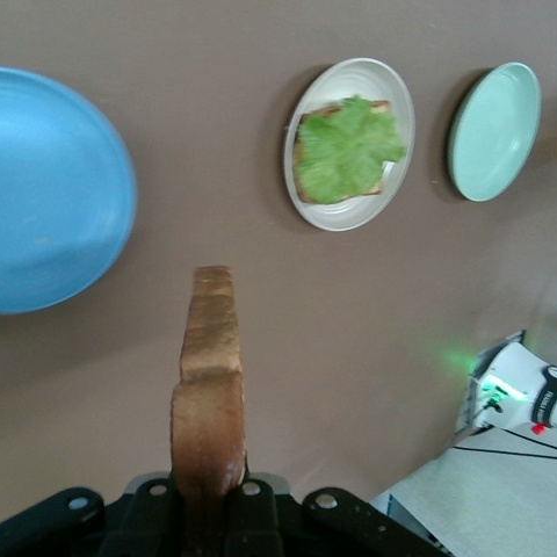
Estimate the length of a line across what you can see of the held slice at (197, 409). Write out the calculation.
True size ≈ 2.2 cm
Edges: (171, 409), (244, 409)
Apparent size = 244 - 171 = 73 px
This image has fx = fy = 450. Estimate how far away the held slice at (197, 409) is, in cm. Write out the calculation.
Depth = focal length * true size / apparent size = 450 * 2.2 / 73 = 13.6 cm
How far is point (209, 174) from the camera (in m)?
0.476
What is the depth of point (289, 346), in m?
0.638
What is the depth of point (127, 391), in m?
0.521
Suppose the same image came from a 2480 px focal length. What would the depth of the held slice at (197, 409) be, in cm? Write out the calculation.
Depth = focal length * true size / apparent size = 2480 * 2.2 / 73 = 74.7 cm
